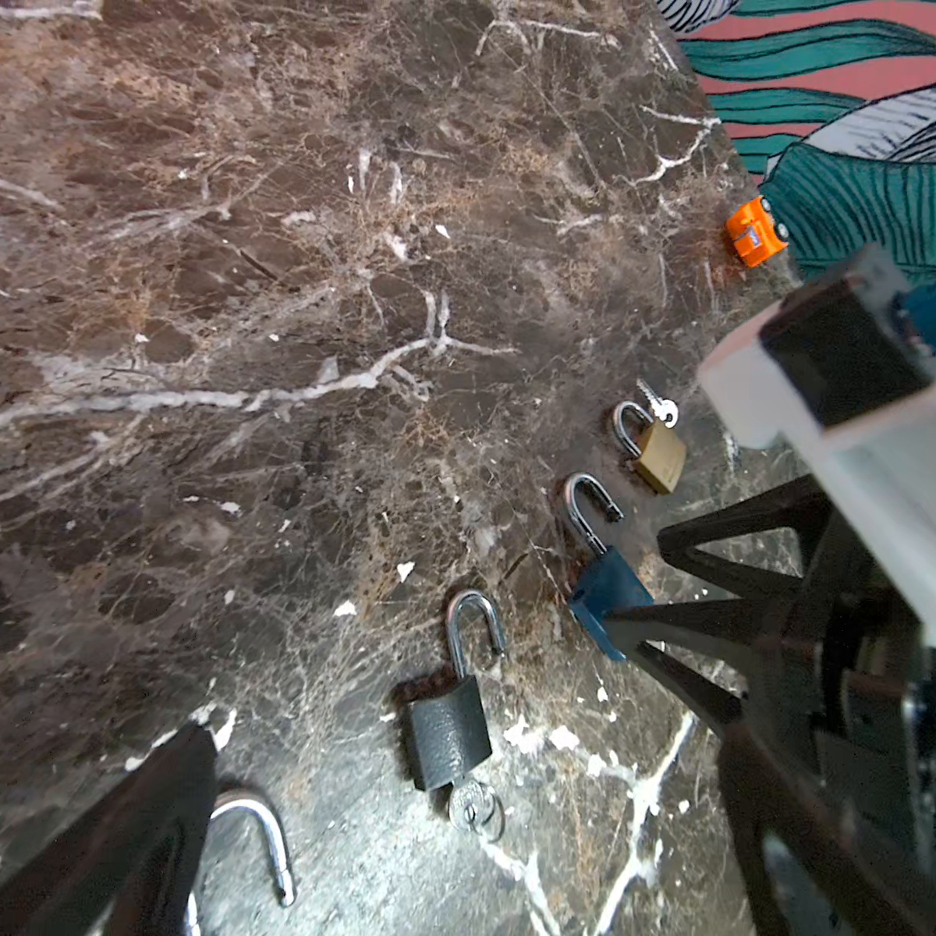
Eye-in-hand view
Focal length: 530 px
Turning the photo upside down by spinning it 180 degrees, on which side would the brass padlock at (656, 453) appear, right or left? Format: JSON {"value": "left"}
Which way does the silver key at (661, 407) travel if it's shoved inward, toward the photo's middle, right or left? Format: JSON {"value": "left"}
